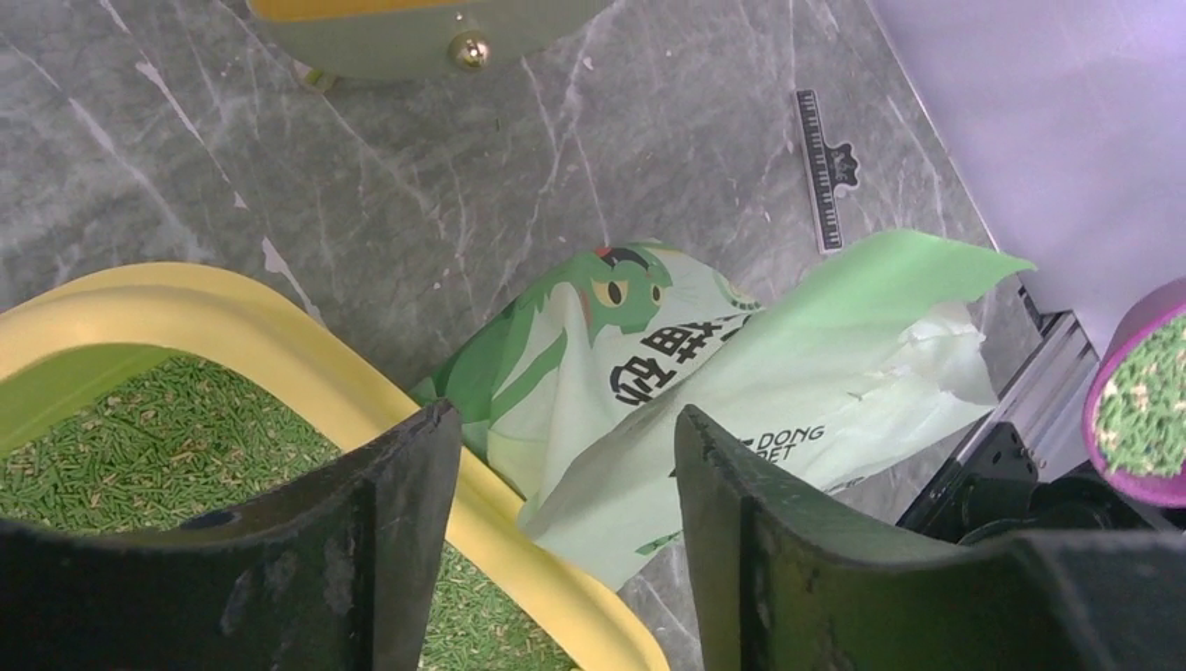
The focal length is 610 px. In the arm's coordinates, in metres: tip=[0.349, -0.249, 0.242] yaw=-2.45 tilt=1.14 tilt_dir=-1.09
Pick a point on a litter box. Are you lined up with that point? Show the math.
Litter box: pixel (97, 332)
Going straight down, the gripper lands at: (417, 442)
Gap right in the image: about -0.117 m
Gap up in the image: about 0.023 m
Image right, in the arm's axes = (cos(yaw), sin(yaw)) = (cos(-2.45), sin(-2.45)) = (-0.770, -0.638)
Image up, in the arm's axes = (-sin(yaw), cos(yaw)) = (0.638, -0.770)
Move = gap right * image right + gap up * image up = -0.117 * (-0.770, -0.638) + 0.023 * (0.638, -0.770) = (0.105, 0.057) m
Target = tip + move = (0.349, -0.249) + (0.105, 0.057) = (0.454, -0.192) m
Distance to move = sqrt(0.105^2 + 0.057^2) = 0.119 m
Lined up (within 0.02 m)? 0.119 >= 0.02, so no
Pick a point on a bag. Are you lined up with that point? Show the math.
Bag: pixel (846, 378)
Going straight down, the gripper lands at: (417, 442)
Gap right in the image: about 0.095 m
Gap up in the image: about 0.015 m
Image right, in the arm's axes = (cos(yaw), sin(yaw)) = (cos(-2.45), sin(-2.45)) = (-0.770, -0.638)
Image up, in the arm's axes = (-sin(yaw), cos(yaw)) = (0.638, -0.770)
Move = gap right * image right + gap up * image up = 0.095 * (-0.770, -0.638) + 0.015 * (0.638, -0.770) = (-0.064, -0.072) m
Target = tip + move = (0.349, -0.249) + (-0.064, -0.072) = (0.285, -0.321) m
Distance to move = sqrt((-0.064)^2 + (-0.072)^2) = 0.096 m
Lined up (within 0.02 m)? 0.096 >= 0.02, so no
